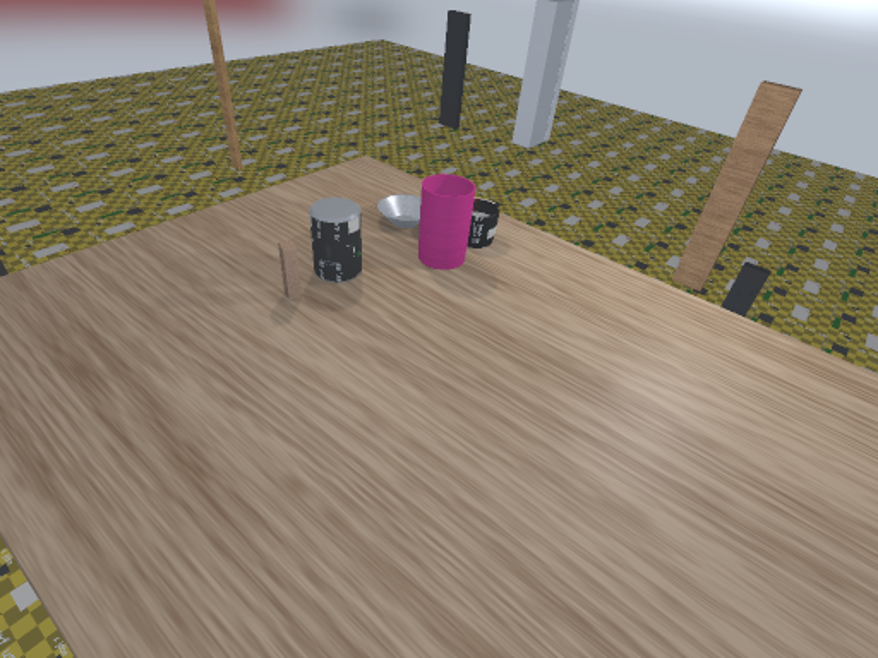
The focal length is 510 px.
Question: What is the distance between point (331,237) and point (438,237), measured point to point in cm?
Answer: 16.8

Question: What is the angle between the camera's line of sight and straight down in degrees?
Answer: 50

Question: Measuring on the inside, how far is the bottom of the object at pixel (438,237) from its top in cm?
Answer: 12.5

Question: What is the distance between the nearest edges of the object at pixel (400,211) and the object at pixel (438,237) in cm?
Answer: 3.9

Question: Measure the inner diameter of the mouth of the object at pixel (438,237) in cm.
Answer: 7.9

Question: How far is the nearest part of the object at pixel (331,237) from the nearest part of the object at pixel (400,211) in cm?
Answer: 11.3

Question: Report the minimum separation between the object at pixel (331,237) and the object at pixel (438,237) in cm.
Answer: 9.9

